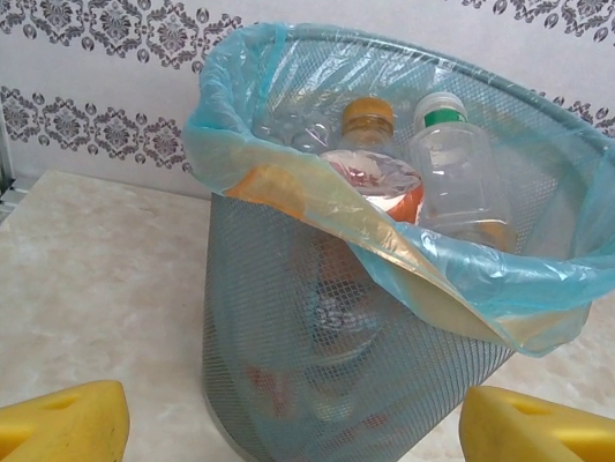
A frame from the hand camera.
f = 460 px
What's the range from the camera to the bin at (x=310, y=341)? Roughly 23.5 centimeters from the viewpoint.
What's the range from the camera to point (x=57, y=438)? Roughly 6.7 centimeters from the viewpoint.
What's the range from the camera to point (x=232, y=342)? Roughly 28.4 centimeters from the viewpoint.
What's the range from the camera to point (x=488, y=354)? Roughly 22.7 centimeters from the viewpoint.
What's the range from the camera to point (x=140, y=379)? Roughly 39.6 centimeters from the viewpoint.
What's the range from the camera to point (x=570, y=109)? Roughly 55.3 centimeters from the viewpoint.
